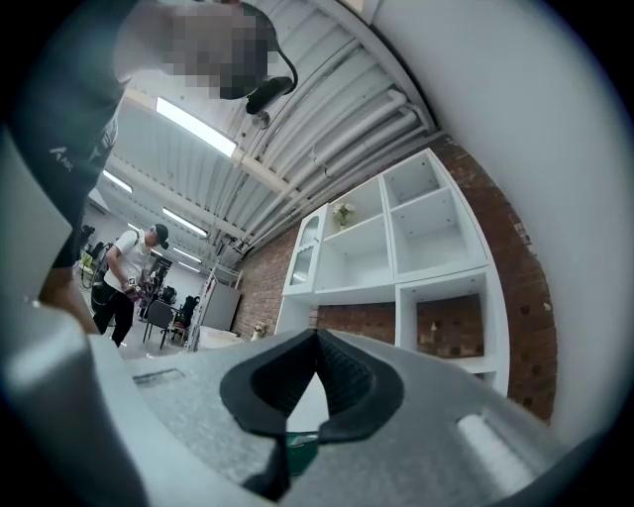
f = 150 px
Point (268, 303) vs point (404, 329): how much deeper into the scene is the first (metres)? Round it. 1.4
Note to self: check how much farther point (199, 264) is from the camera than point (367, 243). Measure in metres. Round it. 4.6
How far off is point (236, 244) from whoever took this picture (metres)? Round it. 3.5
How far from point (240, 328) is point (404, 329) (metres)? Round it. 2.6
What's the distance to point (240, 328) from the camera position (metres)? Round it. 2.2
Less than 0.8 meters from the camera: is that where point (375, 125) is? True or false? false
Can you measure point (199, 264) to point (268, 303) (metres)? Round it. 5.7
